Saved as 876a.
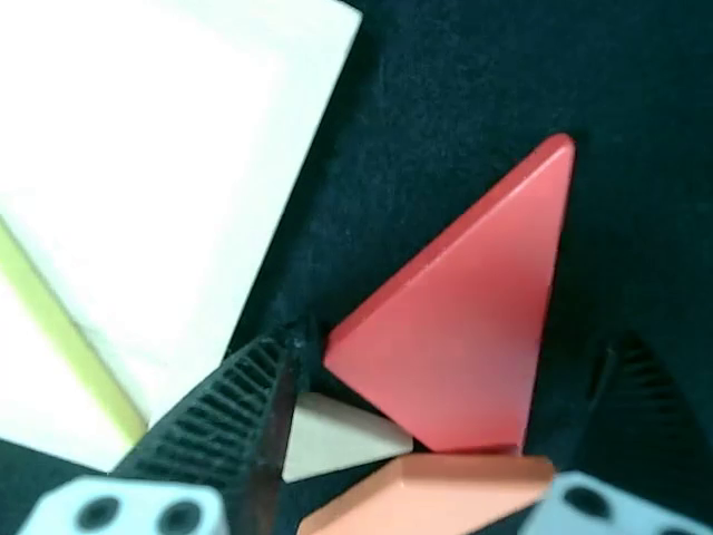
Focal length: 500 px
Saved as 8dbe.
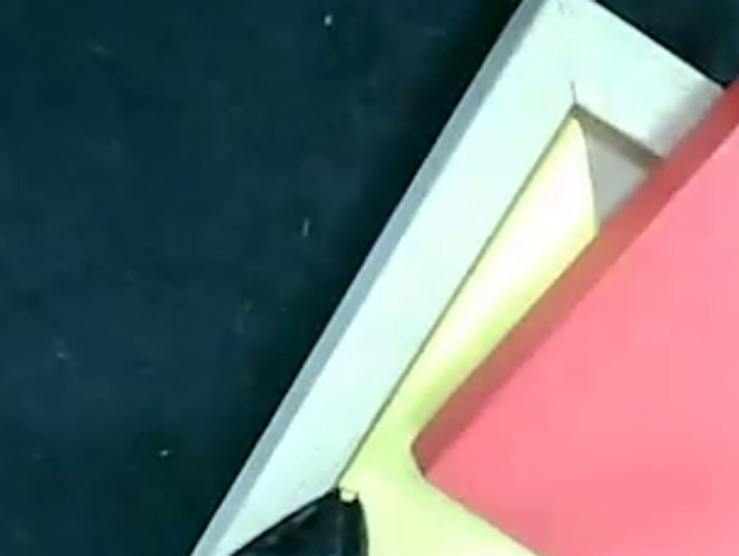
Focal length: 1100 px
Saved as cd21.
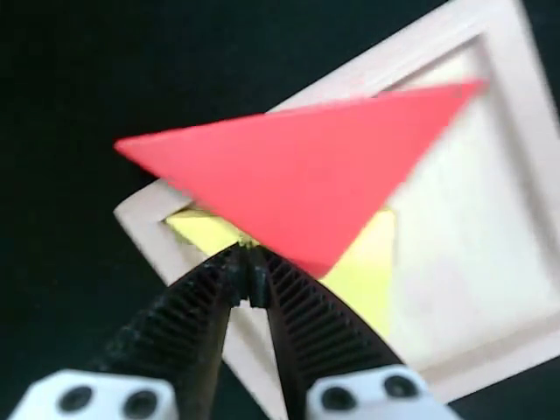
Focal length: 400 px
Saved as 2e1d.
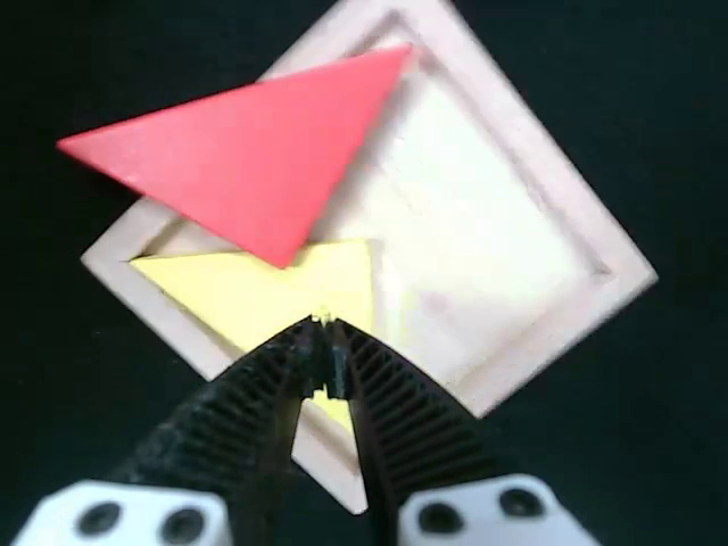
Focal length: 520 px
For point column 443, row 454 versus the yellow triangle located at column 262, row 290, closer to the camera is point column 443, row 454.
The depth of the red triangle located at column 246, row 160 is 13.6 cm.
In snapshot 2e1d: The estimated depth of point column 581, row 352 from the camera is 17.4 cm.
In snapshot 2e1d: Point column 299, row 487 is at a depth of 17.6 cm.
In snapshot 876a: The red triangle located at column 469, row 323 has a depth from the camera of 11.2 cm.
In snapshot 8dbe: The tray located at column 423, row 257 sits 13.5 cm from the camera.
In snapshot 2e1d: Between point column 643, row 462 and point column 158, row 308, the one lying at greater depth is point column 643, row 462.
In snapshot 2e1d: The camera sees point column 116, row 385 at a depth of 16.4 cm.
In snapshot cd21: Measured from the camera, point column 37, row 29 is 10.6 cm away.
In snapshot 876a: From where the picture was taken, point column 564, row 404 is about 12.9 cm away.
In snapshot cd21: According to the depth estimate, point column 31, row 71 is 11.0 cm from the camera.
